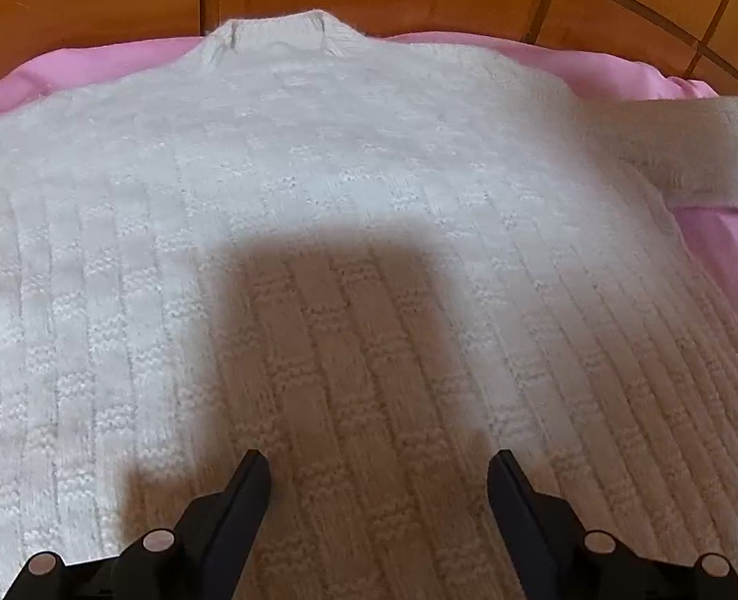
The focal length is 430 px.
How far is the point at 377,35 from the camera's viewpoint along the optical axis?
1.518 feet

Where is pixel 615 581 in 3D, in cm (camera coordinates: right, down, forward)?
(4.8, 5.2, 5.7)

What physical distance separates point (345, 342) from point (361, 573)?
8.5 centimetres

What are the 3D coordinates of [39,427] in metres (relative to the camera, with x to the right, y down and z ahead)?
(-0.134, 0.046, 0.127)

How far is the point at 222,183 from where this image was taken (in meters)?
0.204

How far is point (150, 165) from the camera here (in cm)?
20.8

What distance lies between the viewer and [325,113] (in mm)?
250

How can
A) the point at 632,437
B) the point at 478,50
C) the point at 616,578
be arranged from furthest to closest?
the point at 478,50, the point at 632,437, the point at 616,578

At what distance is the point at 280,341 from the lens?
0.161m

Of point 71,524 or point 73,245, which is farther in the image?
point 73,245

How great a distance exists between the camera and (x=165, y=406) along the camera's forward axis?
0.140 meters

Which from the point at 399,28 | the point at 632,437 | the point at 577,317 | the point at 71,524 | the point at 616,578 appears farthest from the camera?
the point at 399,28

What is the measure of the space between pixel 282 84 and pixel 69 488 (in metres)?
0.276

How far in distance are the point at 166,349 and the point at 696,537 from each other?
9.55 inches

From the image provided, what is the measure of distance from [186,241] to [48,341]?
0.261 ft

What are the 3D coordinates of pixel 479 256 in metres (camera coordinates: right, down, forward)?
(0.052, -0.021, 0.197)

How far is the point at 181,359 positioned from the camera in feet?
0.496

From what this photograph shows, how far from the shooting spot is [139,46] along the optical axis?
13.84 inches

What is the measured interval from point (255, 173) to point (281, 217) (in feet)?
0.118

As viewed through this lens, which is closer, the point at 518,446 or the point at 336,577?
the point at 336,577

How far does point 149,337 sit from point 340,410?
0.271 feet

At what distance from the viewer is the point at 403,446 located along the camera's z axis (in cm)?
14.2

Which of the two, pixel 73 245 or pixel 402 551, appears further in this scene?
pixel 73 245
